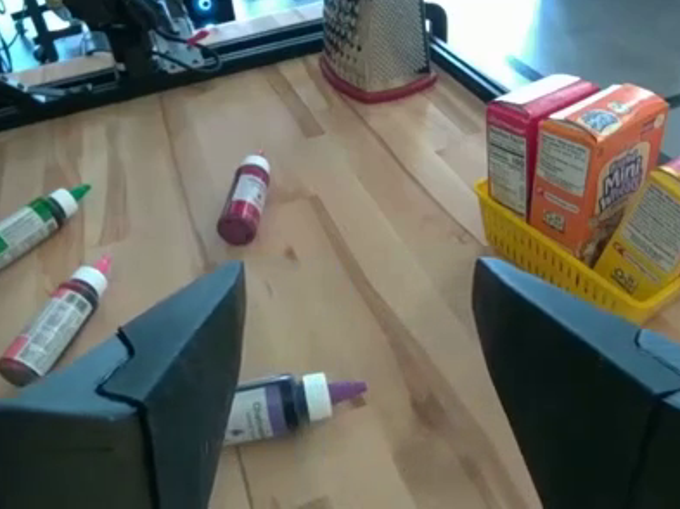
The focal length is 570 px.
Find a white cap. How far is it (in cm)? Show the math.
Position in the image: (315, 385)
Edges: (313, 373), (321, 419)
Apparent size = sqrt((321 - 313)^2 + (419 - 373)^2) = 47 px
Actual size ≈ 2.7 cm
Depth = focal length * actual size / apparent size = 570 * 2.7 / 47 = 32.7 cm
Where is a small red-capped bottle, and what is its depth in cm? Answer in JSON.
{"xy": [239, 222], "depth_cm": 48.0}
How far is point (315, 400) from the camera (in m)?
0.342
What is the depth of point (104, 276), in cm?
45.7
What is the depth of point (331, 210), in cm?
52.1
